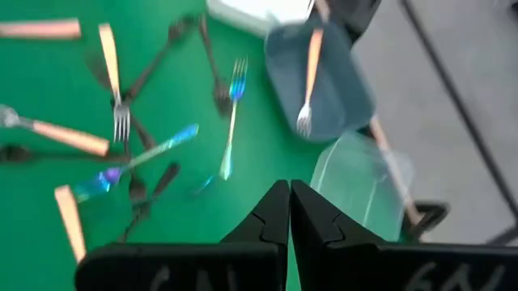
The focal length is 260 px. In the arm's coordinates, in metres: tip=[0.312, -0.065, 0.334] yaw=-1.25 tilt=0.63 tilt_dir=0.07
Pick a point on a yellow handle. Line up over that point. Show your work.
Yellow handle: pixel (85, 141)
Spot straight below the gripper: (232, 207)
Error right in the image ~ -0.232 m
Error up in the image ~ 0.096 m
Image right, in the arm's axes = (cos(yaw), sin(yaw)) = (cos(-1.25), sin(-1.25)) = (0.315, -0.949)
Image up, in the arm's axes = (-sin(yaw), cos(yaw)) = (0.949, 0.315)
Move = error right * image right + error up * image up = -0.232 * (0.315, -0.949) + 0.096 * (0.949, 0.315) = (0.018, 0.250) m
Goal = tip + move = (0.312, -0.065) + (0.018, 0.250) = (0.330, 0.185) m
Length of the move = sqrt(0.018**2 + 0.250**2) = 0.251 m
Lined up already (within 0.02 m)? 0.251 >= 0.02, so no
